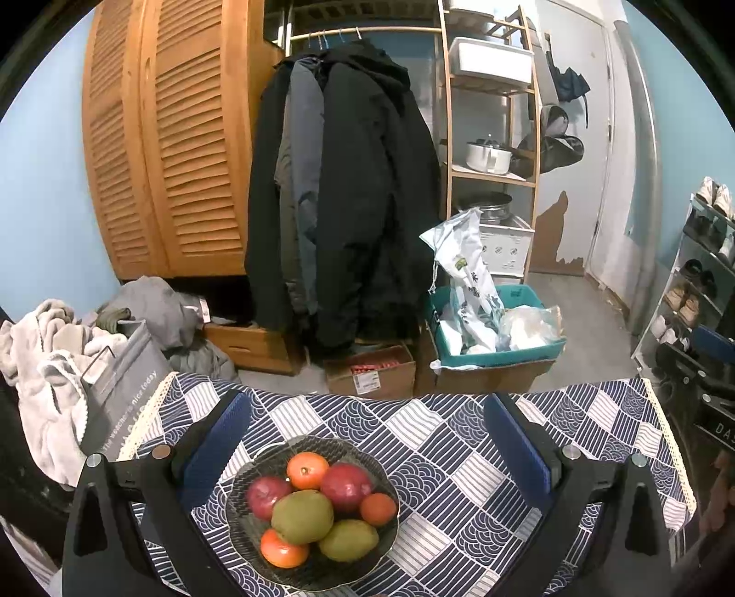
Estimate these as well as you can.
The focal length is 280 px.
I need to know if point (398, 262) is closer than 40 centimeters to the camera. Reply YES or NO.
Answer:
NO.
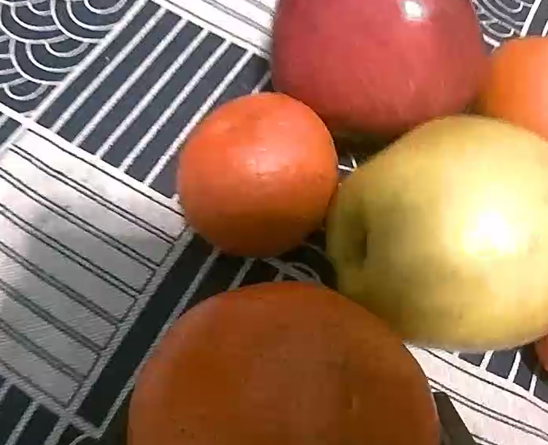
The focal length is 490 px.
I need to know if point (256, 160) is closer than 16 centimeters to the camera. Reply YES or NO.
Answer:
YES.
